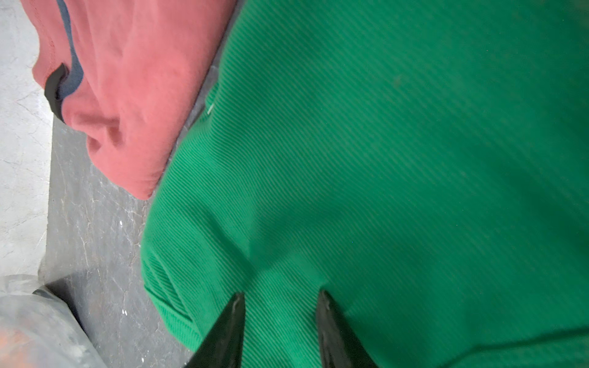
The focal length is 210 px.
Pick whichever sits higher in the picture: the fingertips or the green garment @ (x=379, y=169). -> the green garment @ (x=379, y=169)
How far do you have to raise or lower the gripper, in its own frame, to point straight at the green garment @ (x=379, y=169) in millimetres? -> up: 59
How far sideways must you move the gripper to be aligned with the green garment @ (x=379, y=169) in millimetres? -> right: 33
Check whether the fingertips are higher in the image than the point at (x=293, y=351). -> yes
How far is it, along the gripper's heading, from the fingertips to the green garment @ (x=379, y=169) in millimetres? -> 6
